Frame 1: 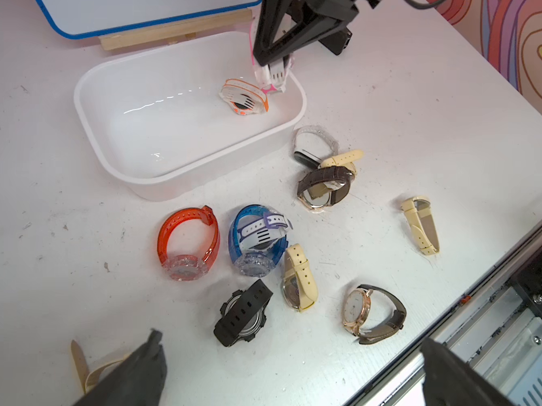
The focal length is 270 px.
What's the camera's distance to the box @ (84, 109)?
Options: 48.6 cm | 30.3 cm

30.3 cm

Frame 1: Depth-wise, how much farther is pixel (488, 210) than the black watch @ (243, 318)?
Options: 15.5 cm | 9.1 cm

15.5 cm

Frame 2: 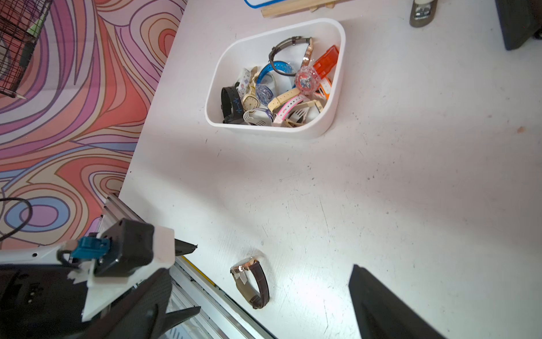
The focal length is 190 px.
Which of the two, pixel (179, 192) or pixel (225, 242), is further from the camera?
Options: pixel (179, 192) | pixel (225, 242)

pixel (179, 192)

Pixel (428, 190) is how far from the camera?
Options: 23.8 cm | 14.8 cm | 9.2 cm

23.8 cm

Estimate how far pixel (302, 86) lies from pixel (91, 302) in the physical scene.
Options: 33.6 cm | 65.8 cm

33.6 cm

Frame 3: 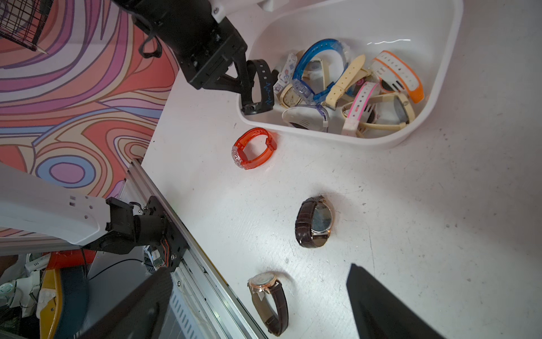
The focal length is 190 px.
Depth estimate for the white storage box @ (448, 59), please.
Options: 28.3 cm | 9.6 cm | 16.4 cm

16.4 cm

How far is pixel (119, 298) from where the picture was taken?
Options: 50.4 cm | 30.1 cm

50.4 cm

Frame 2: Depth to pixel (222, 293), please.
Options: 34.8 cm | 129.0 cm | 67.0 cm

34.8 cm

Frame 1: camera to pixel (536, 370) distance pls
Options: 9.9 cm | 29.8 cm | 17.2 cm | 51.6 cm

29.8 cm

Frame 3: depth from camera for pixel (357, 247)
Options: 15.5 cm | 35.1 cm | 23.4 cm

23.4 cm

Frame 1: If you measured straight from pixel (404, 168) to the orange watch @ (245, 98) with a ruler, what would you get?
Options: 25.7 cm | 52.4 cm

25.7 cm

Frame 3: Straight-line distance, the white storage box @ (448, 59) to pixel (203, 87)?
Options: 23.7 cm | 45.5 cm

23.7 cm

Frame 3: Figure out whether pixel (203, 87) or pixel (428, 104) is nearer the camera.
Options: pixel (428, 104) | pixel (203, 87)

pixel (428, 104)

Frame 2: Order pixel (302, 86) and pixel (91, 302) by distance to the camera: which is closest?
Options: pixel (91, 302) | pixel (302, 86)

pixel (91, 302)

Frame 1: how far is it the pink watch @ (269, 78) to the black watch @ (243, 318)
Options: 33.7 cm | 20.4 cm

20.4 cm

